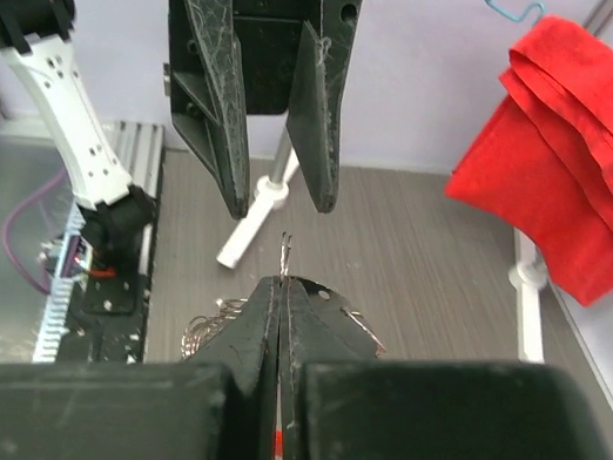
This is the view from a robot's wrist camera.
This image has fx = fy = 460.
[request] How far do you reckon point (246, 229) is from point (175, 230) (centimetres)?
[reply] Approximately 11.5 cm.
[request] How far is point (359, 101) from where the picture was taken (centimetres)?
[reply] Depth: 89.3 cm.
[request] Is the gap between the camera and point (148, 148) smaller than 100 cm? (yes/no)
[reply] Yes.
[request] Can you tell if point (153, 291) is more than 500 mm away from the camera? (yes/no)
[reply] Yes.
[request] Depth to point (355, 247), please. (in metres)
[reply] 0.810 m or so.
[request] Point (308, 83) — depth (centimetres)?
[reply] 19.9 cm from the camera.
